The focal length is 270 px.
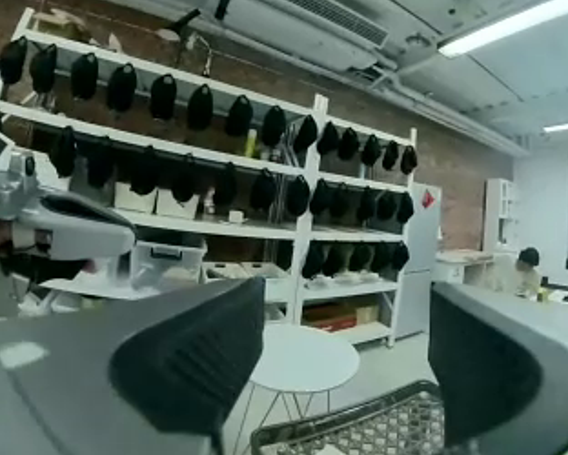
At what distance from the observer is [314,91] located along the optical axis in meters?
2.400

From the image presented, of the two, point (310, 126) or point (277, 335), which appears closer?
point (277, 335)

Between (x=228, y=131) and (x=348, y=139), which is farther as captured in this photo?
(x=348, y=139)

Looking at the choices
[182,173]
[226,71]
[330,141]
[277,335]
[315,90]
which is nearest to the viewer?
[277,335]

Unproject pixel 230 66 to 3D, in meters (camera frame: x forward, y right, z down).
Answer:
(2.096, -0.515, -1.331)

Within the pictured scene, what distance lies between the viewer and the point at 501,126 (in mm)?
3275

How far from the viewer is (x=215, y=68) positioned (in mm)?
2058

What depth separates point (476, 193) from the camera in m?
3.531

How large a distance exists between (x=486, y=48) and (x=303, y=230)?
7.726 feet

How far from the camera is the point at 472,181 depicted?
11.373 ft

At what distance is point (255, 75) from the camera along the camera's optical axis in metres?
2.182

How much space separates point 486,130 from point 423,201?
1.864 meters

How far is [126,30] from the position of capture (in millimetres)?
1763

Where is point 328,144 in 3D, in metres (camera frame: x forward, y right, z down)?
(1.806, 0.297, -0.562)

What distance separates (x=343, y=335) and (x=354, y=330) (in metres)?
0.142

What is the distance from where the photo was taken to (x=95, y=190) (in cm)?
144.2

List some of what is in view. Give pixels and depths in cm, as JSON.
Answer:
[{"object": "table", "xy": [304, 359], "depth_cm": 103.7}]

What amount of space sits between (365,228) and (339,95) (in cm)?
136.9
